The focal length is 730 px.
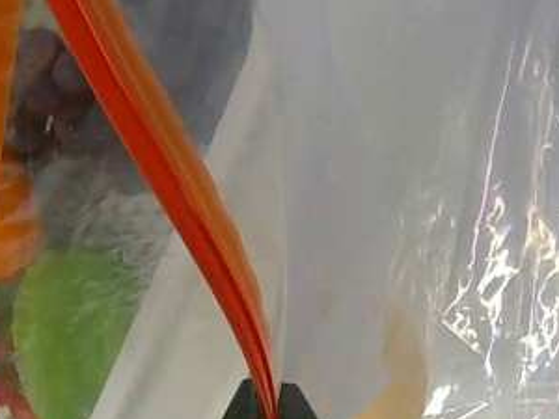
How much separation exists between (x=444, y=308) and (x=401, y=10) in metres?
0.13

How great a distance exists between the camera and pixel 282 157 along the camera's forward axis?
0.32 meters

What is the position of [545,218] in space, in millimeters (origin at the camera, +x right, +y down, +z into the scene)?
(108, 4, 297)

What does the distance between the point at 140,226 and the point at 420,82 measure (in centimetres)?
13.6

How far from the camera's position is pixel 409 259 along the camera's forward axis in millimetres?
314

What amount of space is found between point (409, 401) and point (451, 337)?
3.3 centimetres

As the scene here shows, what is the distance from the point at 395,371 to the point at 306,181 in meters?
0.09

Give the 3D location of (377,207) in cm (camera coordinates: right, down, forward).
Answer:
(4.2, 0.0, 31.7)

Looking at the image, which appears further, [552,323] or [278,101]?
[278,101]

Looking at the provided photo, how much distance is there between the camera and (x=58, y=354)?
33.1 cm

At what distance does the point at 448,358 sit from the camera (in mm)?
309

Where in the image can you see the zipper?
(179, 181)

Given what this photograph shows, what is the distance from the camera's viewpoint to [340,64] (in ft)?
1.05

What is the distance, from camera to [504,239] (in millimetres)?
301

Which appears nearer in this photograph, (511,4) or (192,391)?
(511,4)

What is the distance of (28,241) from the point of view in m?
0.34

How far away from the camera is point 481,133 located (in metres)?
0.30
